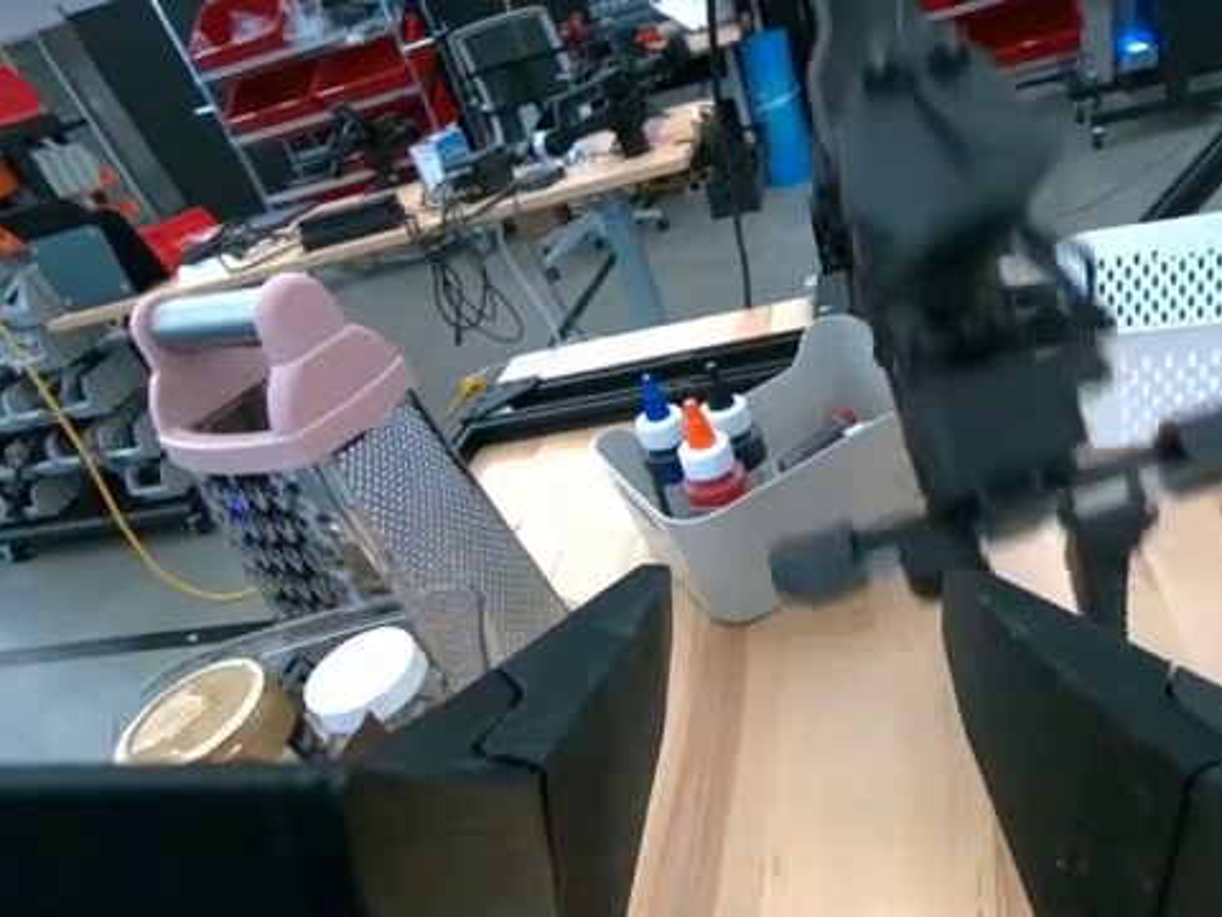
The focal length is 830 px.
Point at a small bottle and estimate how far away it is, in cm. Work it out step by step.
Pixel: (716, 475)
Edges: (684, 429), (726, 505)
Size in pixels = sqrt((726 - 684)^2 + (505 - 429)^2) = 87 px
True size: about 4.4 cm
Distance from the camera = focal length * true size / size in pixels = 830 * 4.4 / 87 = 42.0 cm
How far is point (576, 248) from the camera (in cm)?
369.6
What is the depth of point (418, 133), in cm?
260.2
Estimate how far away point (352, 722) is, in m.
0.309
